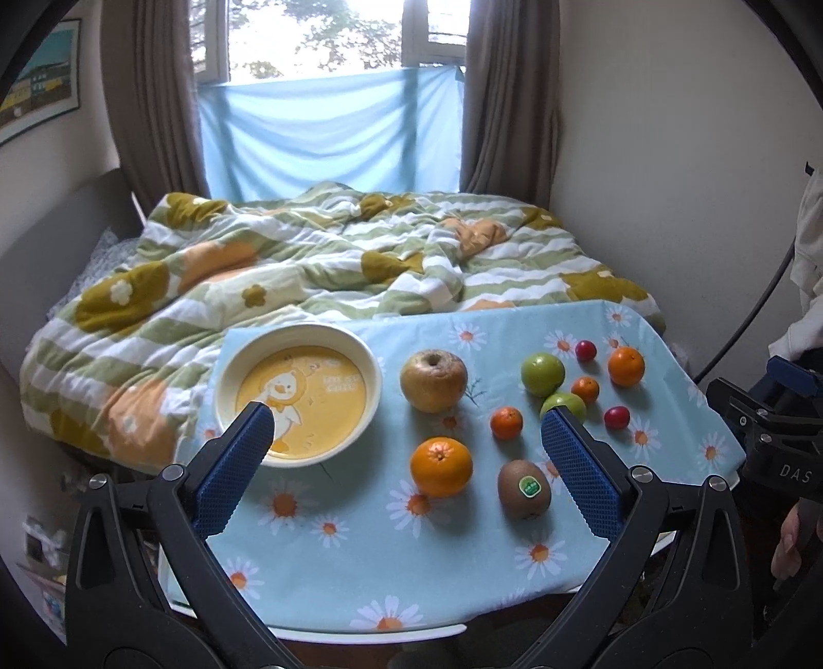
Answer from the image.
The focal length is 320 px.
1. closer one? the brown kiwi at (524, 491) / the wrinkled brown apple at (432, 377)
The brown kiwi
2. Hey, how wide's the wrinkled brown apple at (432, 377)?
About 6.9 cm
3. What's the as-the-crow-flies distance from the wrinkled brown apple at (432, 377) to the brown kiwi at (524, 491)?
About 14.4 cm
